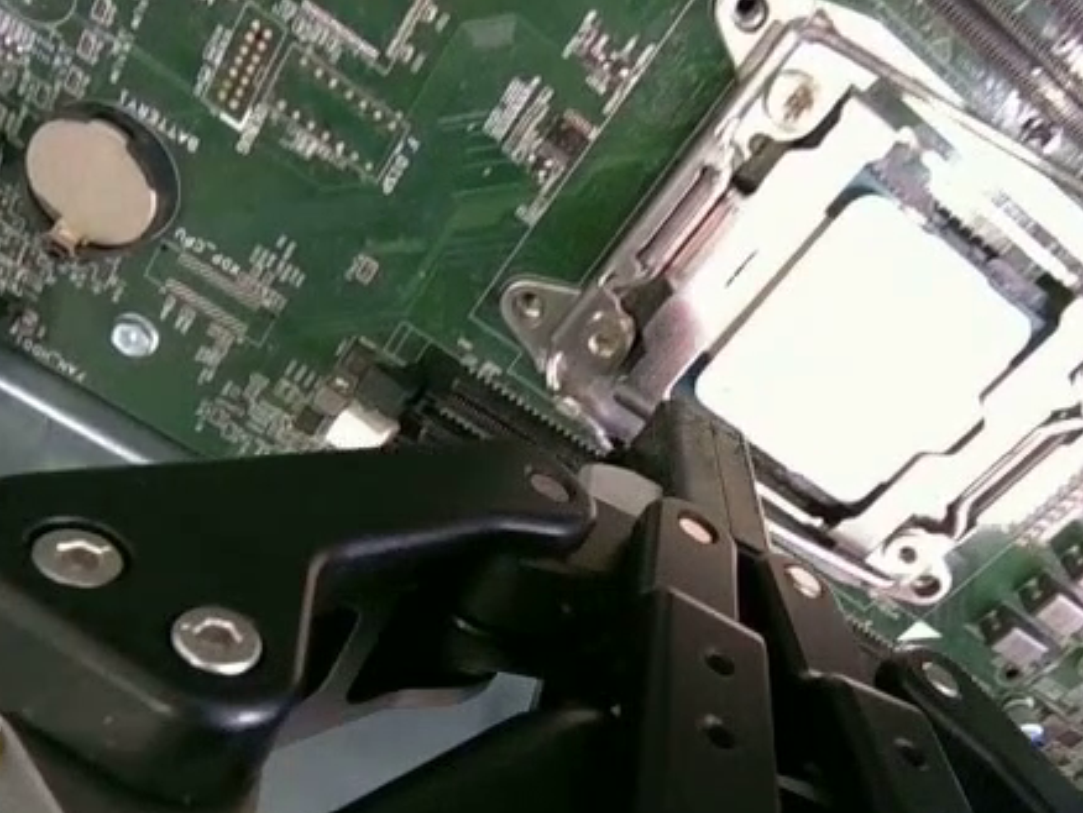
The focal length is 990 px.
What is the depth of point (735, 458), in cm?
14.8
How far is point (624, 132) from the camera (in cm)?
14.8
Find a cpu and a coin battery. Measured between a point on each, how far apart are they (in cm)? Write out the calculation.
Cpu: at (881, 347), depth ≈ 15.7 cm
Coin battery: at (92, 179), depth ≈ 15.0 cm
Difference across the image ≈ 12.6 cm
Depth difference = 15.7 - 15.0 = 0.7 cm
Total distance = √(difference across the image² + depth difference²) = √(12.6² + 0.7²) = 12.6 cm
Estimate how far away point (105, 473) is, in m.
0.082
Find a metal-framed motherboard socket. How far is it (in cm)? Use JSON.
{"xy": [913, 189], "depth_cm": 14.6}
